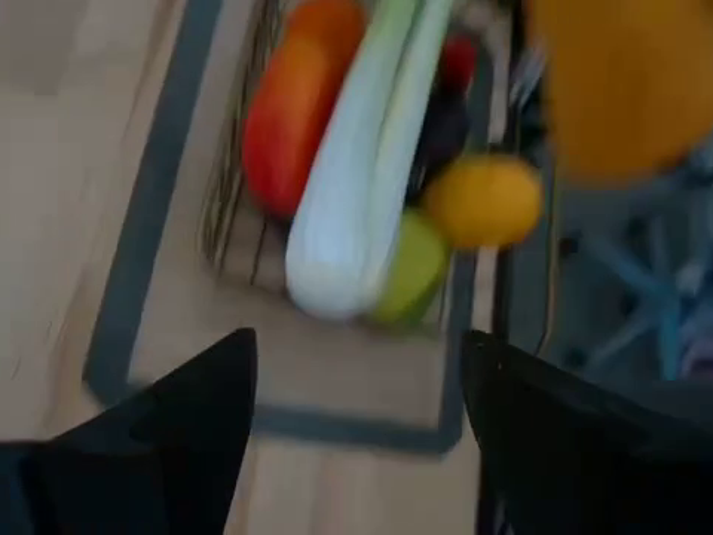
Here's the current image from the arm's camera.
Where along the depth axis is the surface at x=285, y=240, counting from the camera in cm? Spell it out. thirty-seven centimetres
Distance from the surface at x=438, y=80 to the surface at x=709, y=162 in cm? Spell it out. two hundred fifty-one centimetres
What's farther from the viewpoint: the surface at x=692, y=207 or the surface at x=682, y=39? the surface at x=692, y=207
The surface at x=438, y=80 is how far from the camera in cm? Spell it out. thirty-three centimetres
Please tell me the depth of the surface at x=709, y=162 as seen from the camera. Measure in cm. Spell it out. two hundred twenty-eight centimetres
i need the depth for the surface at x=477, y=118
Measure in cm. Spell it out. forty-eight centimetres
